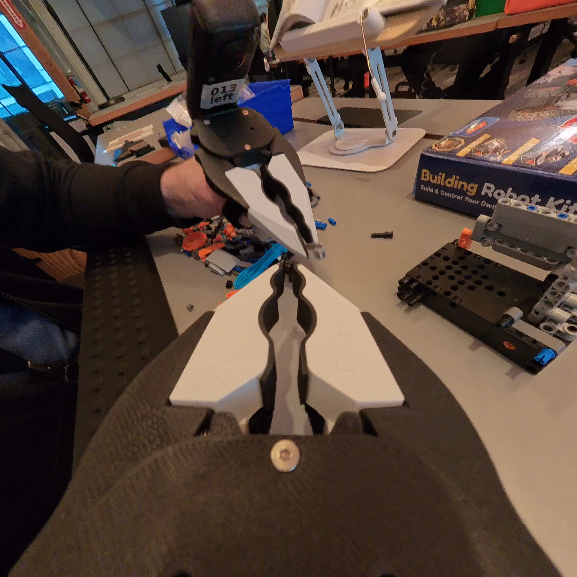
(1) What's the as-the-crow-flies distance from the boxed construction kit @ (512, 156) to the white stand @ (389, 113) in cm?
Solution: 23.6 centimeters
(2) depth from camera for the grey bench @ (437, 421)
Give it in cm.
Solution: 5.9 centimeters
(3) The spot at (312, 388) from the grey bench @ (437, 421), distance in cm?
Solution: 3.2 centimeters
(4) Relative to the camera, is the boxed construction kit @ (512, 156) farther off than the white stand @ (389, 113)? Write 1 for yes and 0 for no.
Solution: 0
